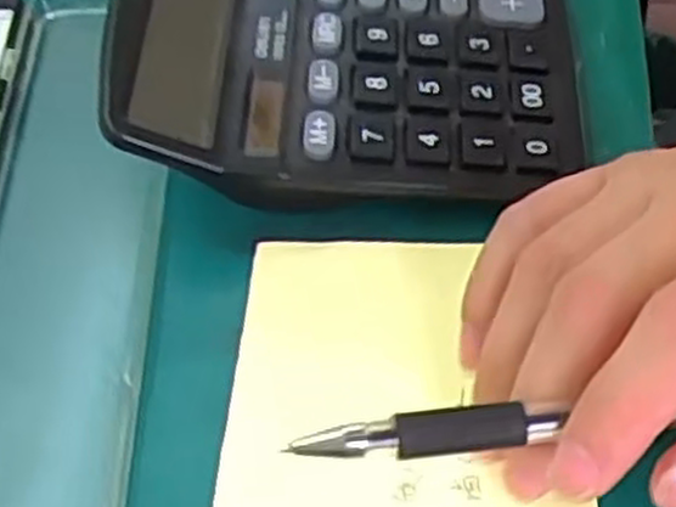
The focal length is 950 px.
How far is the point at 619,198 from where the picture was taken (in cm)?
23.3

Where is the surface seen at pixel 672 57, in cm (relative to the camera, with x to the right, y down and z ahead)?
(36.1, -21.2, 99.1)

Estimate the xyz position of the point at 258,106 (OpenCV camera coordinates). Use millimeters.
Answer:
(-24, -45, 299)

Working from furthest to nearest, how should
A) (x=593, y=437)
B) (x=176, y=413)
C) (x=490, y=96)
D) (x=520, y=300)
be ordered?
(x=490, y=96) → (x=176, y=413) → (x=520, y=300) → (x=593, y=437)

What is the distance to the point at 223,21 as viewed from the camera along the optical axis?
316 millimetres

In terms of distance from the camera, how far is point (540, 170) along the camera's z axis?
29.0 cm

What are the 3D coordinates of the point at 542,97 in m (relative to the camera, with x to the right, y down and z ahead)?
(0.067, -0.051, 0.306)

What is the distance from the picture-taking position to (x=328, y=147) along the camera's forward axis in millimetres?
290

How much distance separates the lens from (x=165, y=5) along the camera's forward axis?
0.310 metres

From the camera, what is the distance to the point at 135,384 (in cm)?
27.4

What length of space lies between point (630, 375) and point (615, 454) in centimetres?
1.7

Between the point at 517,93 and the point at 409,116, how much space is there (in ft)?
0.124

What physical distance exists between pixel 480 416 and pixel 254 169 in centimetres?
11.3

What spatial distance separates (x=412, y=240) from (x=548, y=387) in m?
0.093

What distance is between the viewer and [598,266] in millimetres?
215

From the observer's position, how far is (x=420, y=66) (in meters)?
0.312

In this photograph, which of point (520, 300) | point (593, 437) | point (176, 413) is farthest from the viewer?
point (176, 413)

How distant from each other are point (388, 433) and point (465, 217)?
0.105 meters

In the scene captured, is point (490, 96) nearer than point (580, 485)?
No

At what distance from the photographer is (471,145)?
294mm

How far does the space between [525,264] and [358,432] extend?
6.1cm

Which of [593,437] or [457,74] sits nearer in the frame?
[593,437]
